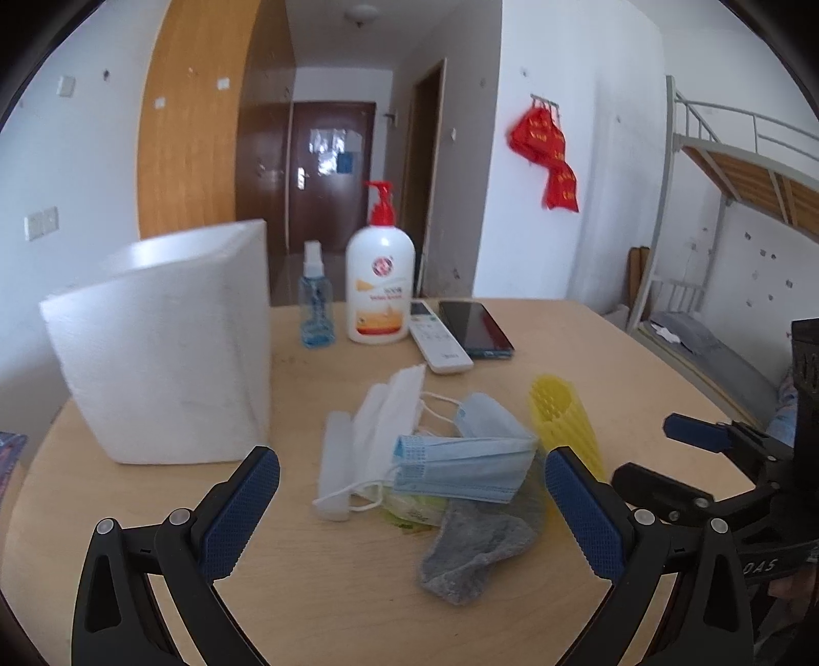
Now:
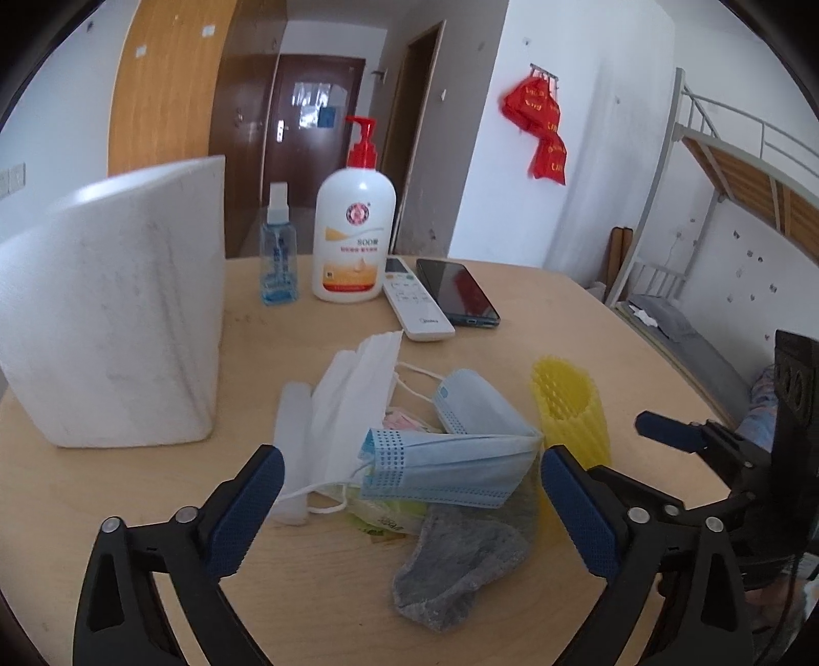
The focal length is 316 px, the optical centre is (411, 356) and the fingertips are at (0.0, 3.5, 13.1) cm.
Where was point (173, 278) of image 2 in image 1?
[242, 325]
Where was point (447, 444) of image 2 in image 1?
[459, 444]
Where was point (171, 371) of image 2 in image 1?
[239, 398]
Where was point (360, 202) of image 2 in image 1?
[384, 256]
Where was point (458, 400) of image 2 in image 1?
[473, 418]
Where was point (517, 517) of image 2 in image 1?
[526, 513]
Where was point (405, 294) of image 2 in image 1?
[429, 334]
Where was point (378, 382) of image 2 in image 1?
[405, 407]
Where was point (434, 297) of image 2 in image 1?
[455, 335]
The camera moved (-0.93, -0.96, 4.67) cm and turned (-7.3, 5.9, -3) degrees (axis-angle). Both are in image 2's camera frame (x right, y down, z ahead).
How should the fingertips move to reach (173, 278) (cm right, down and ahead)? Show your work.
Same point in image 1: (242, 325)
Lens distortion: too large to triangulate
Depth by eye ≈ 11.6 cm
Right of the camera ≈ -11.4 cm
Down from the camera ≈ -3.7 cm
Offset = (right, down, depth) - fingertips = (-11.4, -3.7, 11.6) - (0.0, 3.5, 13.1) = (-11.4, -7.2, -1.5) cm
Between the fingers? no
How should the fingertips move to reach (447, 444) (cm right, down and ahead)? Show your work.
Same point in image 1: (459, 444)
Lens distortion: small
Corrected for the turn = (459, 444) rotated by (7.3, -5.9, 3) degrees = (422, 403)
Parallax in y = 403 - 444 = -41 px
Pixels from centre = 403 - 356 = 47 px
Depth = (focal length · move down - pixels from centre · move ahead) / parallax = (316 · (-0.96) - 47 · 4.67) / (-41) = (-303.36 - 219.49) / (-41) = -522.85 / (-41) = 12.8 cm
Right of the camera ≈ 1.5 cm
Down from the camera ≈ 3.7 cm
Offset = (right, down, depth) - fingertips = (1.5, 3.7, 12.8) - (0.0, 3.5, 13.1) = (1.5, 0.2, -0.3) cm
Between the fingers? yes
